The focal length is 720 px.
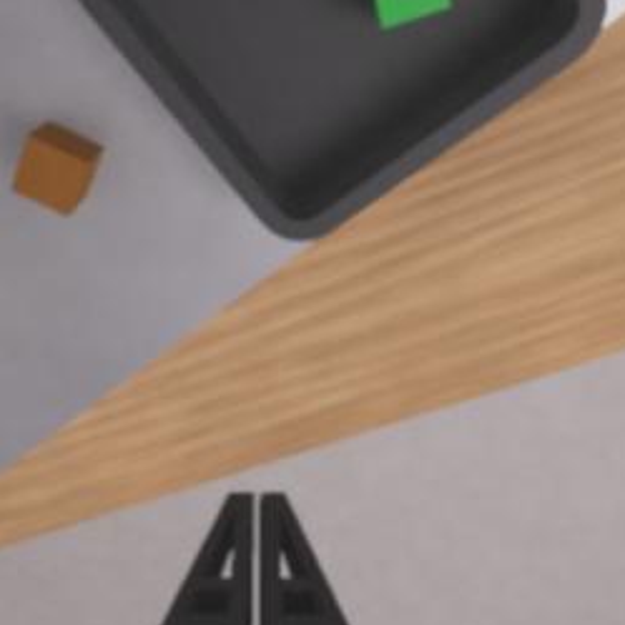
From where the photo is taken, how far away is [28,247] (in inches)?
10.91

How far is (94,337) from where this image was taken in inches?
11.64

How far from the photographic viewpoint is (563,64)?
0.22 m

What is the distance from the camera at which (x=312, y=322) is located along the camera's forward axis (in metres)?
0.29
